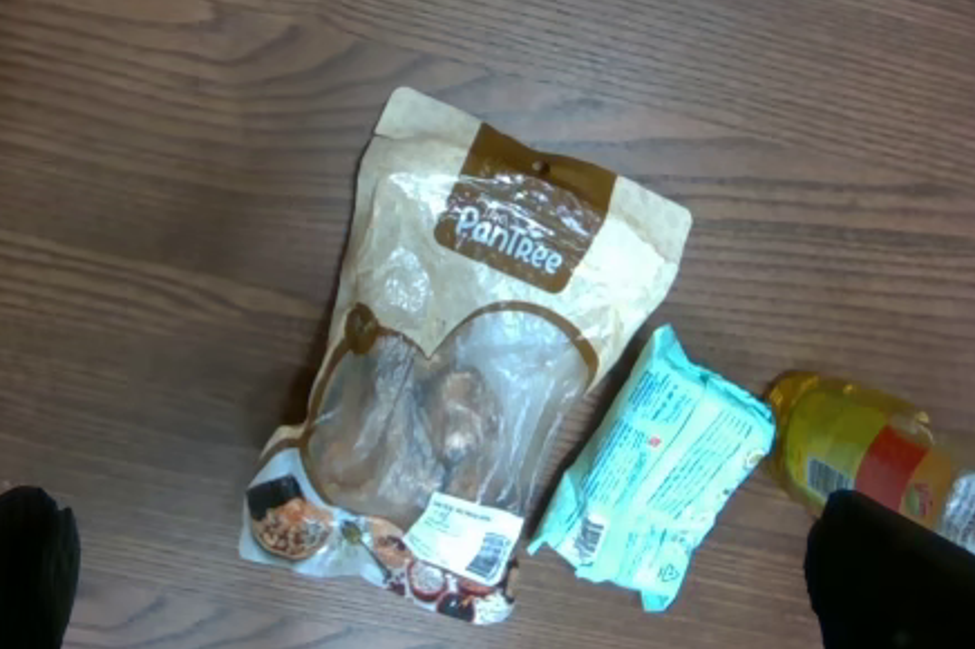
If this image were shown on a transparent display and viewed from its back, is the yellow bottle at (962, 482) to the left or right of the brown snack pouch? Left
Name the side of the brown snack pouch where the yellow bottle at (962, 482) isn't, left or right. Left
